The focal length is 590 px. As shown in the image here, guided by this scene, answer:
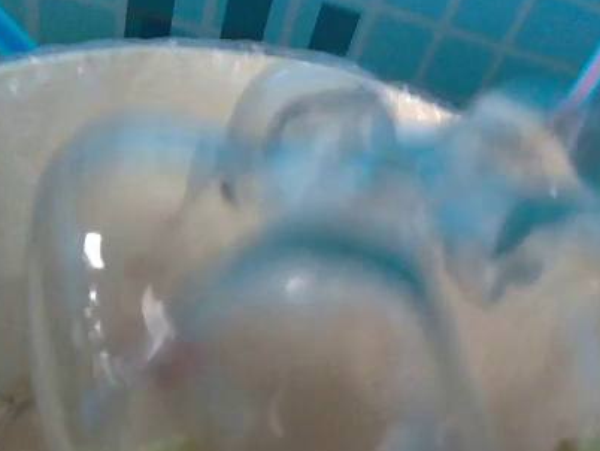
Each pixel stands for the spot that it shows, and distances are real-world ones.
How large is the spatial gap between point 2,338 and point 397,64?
0.725 feet

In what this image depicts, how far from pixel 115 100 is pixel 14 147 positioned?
3.2 cm

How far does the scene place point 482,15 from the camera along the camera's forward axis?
29.2cm

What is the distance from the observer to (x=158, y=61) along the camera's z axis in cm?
18.7

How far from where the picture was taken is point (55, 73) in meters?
0.176

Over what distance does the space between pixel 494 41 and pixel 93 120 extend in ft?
0.694

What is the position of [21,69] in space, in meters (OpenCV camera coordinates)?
(-0.075, -0.042, 0.169)

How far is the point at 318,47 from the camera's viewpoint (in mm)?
301

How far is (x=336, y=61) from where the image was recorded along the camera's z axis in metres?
0.304

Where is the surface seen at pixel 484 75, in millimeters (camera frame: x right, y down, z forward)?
(101, -83, 316)

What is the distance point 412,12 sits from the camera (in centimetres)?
29.1

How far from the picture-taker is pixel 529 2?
0.288 metres

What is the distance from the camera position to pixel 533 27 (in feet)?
0.977
